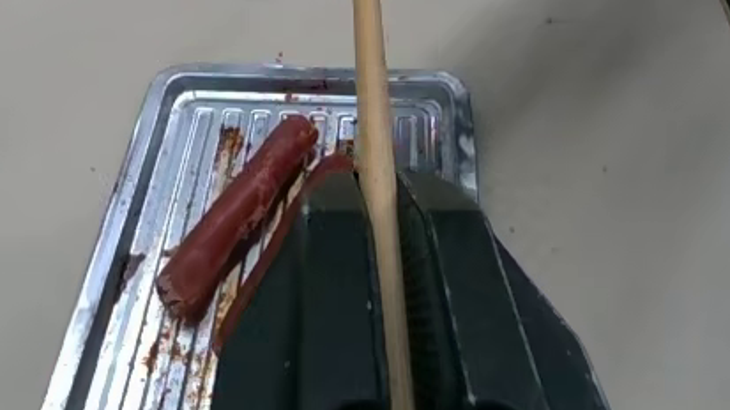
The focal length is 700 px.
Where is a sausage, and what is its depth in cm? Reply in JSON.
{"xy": [190, 278], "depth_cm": 23.0}
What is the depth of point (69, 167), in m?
0.282
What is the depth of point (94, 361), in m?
0.223
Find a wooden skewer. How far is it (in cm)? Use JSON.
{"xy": [373, 110], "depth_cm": 9.3}
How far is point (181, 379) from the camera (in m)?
0.216
